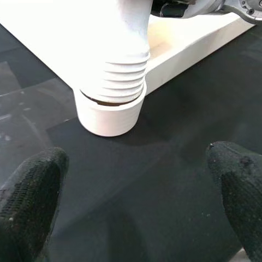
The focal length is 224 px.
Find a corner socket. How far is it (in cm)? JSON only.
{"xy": [110, 115], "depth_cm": 17.7}
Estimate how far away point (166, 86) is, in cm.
25.6
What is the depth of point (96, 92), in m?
0.161
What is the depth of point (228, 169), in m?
0.084
